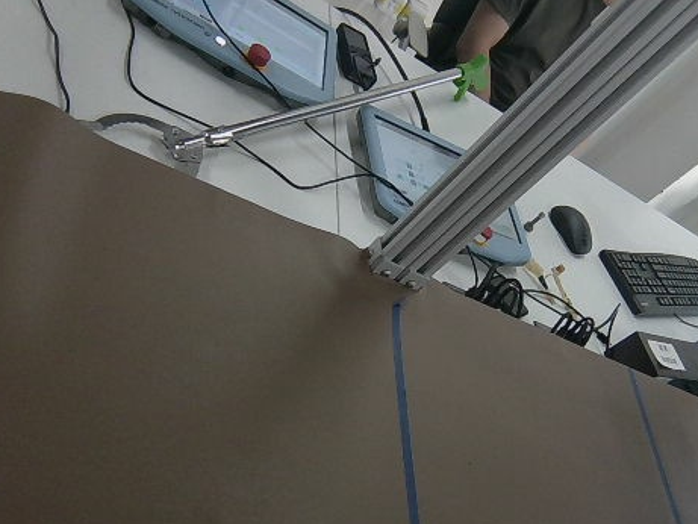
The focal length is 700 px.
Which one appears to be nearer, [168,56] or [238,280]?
[238,280]

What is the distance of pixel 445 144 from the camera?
1.139 meters

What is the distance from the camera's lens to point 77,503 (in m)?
0.423

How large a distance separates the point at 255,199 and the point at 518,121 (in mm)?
366

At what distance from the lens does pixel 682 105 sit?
2430mm

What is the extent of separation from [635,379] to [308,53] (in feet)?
2.150

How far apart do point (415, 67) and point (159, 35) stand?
54.9 cm

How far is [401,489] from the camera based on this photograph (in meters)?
0.570

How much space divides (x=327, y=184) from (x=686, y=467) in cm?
59.0

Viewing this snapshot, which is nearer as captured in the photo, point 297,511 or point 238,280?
point 297,511

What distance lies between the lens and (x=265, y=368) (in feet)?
1.853

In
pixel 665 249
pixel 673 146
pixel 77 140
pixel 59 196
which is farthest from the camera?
pixel 673 146

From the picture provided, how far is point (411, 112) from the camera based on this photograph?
3.946 ft

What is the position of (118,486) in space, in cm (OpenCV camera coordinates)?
(-14.4, 14.1, 44.3)

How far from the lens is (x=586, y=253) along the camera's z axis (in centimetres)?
127.4

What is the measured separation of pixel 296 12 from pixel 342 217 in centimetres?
37.8

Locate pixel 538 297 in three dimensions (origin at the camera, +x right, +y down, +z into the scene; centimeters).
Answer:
(29.9, 5.6, 109.5)

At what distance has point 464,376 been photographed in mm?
705

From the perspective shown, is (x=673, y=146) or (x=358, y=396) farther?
(x=673, y=146)

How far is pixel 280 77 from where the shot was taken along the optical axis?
98.0cm

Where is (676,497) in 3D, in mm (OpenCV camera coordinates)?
(389, 280, 801)

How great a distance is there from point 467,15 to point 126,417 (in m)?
1.582

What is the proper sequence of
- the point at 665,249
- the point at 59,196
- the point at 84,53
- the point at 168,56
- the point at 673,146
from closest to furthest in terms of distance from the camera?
the point at 59,196
the point at 84,53
the point at 168,56
the point at 665,249
the point at 673,146
